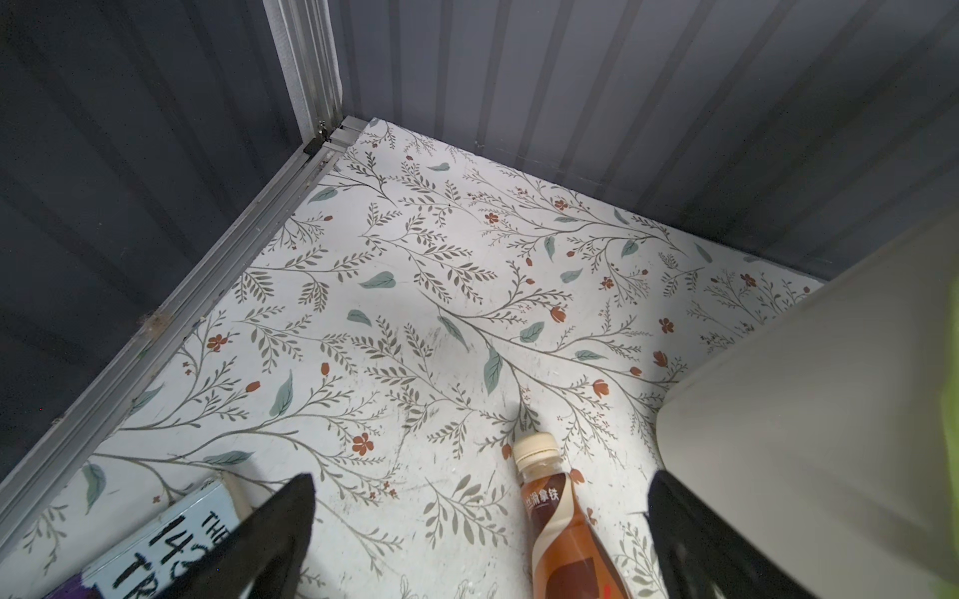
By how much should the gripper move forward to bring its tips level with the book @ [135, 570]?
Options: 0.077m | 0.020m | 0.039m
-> 0.039m
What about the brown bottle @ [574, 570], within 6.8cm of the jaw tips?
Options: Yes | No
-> No
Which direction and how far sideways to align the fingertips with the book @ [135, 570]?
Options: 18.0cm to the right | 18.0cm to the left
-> 18.0cm to the left
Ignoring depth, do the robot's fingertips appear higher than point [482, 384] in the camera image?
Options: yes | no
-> no
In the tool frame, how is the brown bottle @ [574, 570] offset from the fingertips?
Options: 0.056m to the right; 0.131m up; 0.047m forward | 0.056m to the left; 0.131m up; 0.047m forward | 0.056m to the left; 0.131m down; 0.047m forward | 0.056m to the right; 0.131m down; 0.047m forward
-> 0.056m to the right; 0.131m down; 0.047m forward
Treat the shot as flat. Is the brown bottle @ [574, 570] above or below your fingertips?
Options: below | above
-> below
